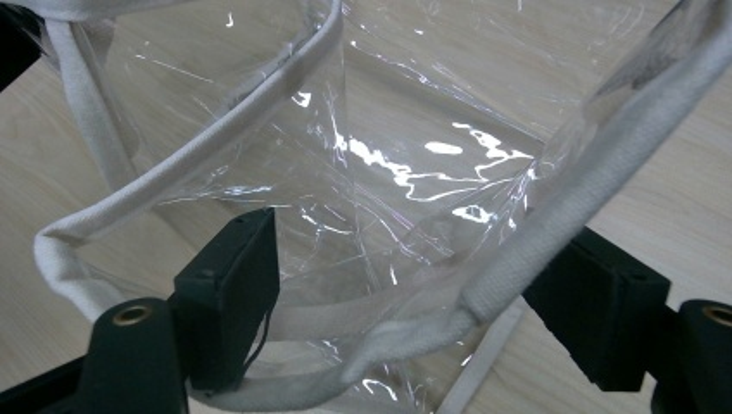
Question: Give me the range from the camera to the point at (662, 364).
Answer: 6.5 centimetres

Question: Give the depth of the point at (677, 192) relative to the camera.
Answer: 22.4 centimetres

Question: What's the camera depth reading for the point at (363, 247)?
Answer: 23.3 centimetres

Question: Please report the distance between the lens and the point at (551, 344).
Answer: 20.1 centimetres

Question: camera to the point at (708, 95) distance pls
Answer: 24.5 centimetres

